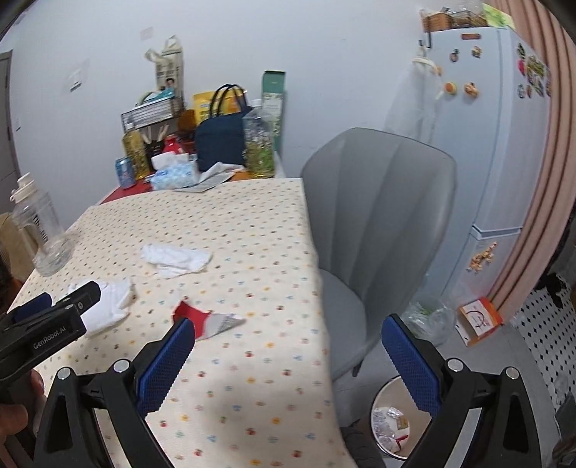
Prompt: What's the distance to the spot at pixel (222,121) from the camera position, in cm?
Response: 67.0 cm.

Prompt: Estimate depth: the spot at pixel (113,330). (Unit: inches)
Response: 9.3 in.

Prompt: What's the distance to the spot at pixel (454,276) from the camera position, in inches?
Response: 34.3 in.

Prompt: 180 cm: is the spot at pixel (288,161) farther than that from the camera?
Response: Nope.

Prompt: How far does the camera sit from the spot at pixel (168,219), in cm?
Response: 48.4 cm.

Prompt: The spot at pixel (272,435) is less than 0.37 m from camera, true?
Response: Yep.

